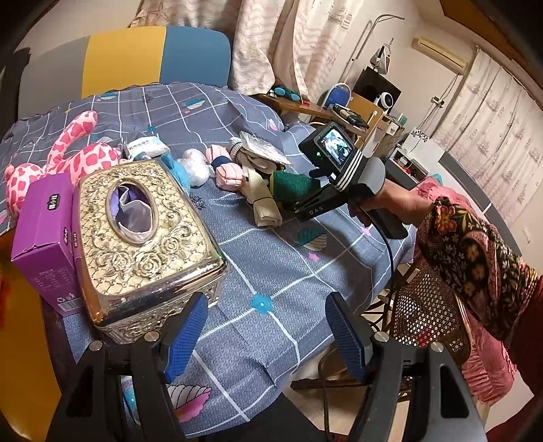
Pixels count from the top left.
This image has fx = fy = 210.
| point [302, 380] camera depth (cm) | 62.1 |
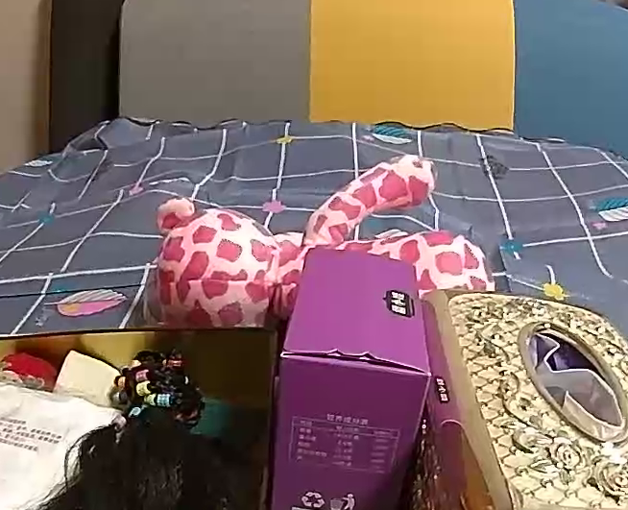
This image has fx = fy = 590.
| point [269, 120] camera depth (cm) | 110.3 |
